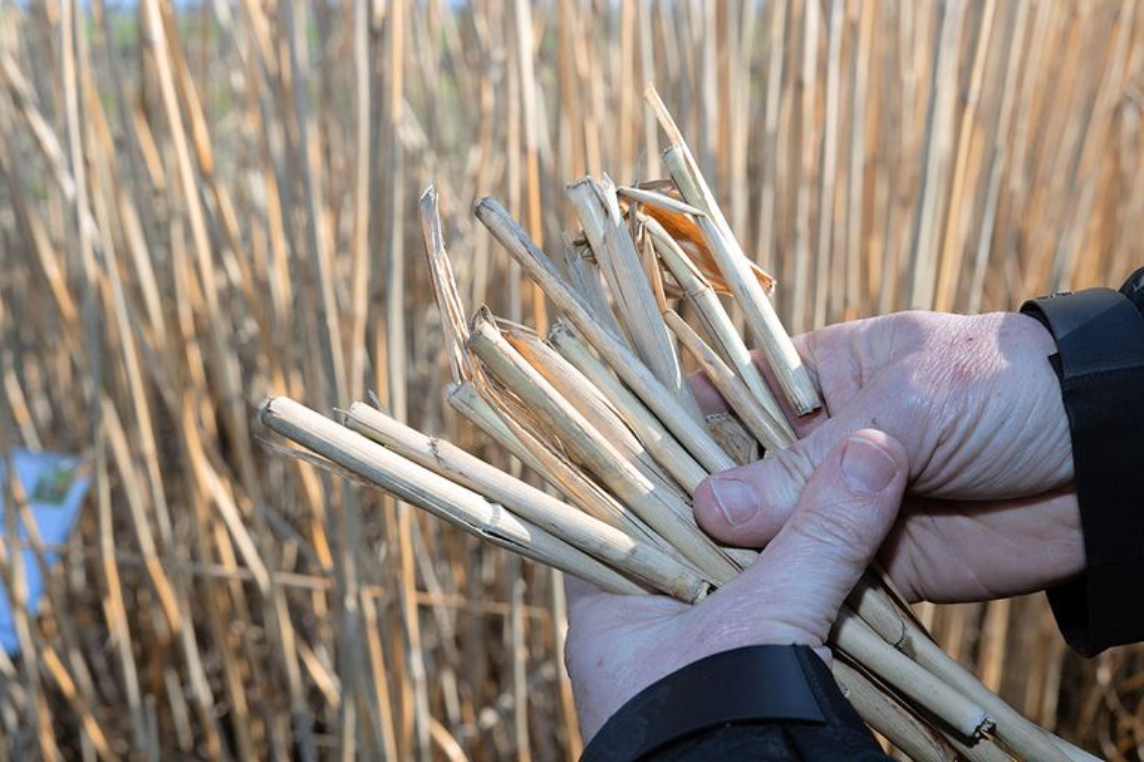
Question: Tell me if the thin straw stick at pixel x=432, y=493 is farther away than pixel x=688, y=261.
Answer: no

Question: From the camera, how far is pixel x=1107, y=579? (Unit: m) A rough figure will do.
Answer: approx. 0.58 m

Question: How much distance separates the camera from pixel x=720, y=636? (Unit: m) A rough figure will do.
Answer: approx. 0.51 m

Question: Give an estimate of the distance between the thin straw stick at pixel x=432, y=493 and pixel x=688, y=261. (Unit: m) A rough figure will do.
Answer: approx. 0.14 m

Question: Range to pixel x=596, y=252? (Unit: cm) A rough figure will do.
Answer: approx. 60 cm

